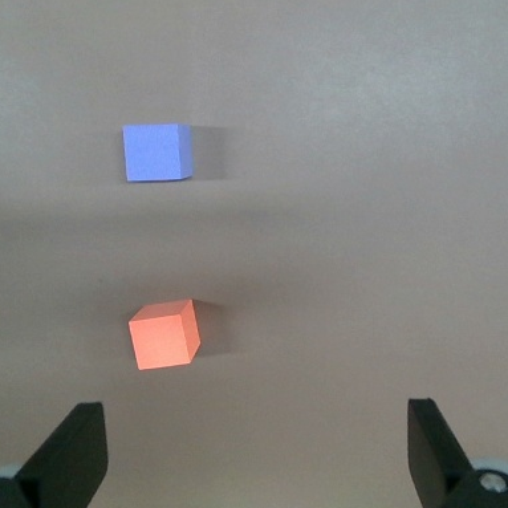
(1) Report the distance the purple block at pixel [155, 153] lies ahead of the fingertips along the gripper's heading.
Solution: roughly 40.4 centimeters
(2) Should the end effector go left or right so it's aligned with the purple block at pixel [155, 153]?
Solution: left
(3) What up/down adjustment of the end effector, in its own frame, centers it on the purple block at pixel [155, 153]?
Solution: up: 8.8 centimeters
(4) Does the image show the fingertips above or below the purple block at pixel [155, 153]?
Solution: below
